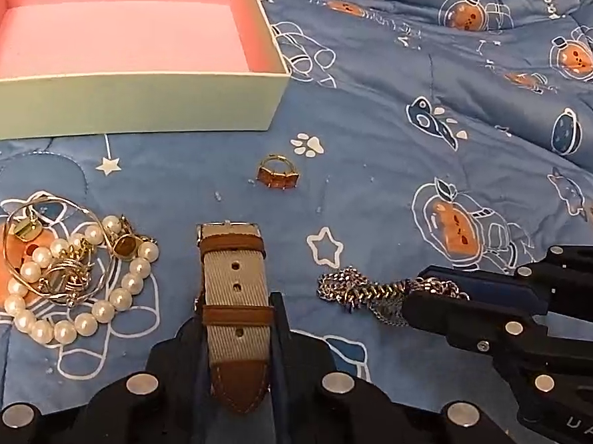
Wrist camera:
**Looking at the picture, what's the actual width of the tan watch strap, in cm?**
1.8

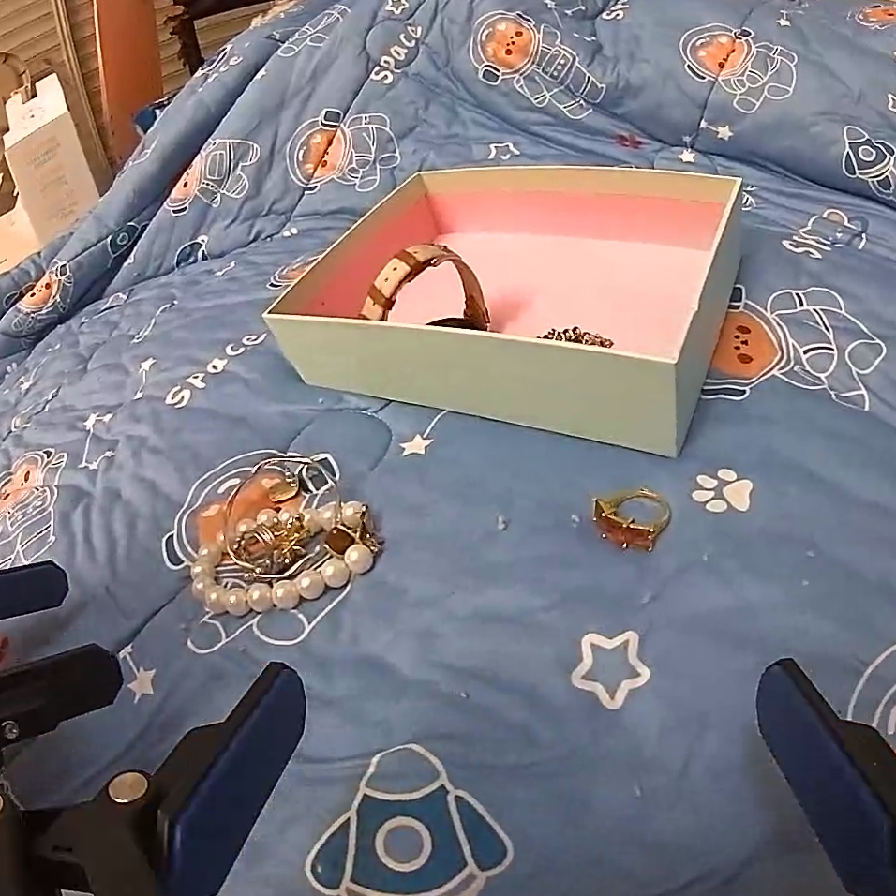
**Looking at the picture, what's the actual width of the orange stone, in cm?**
2.5

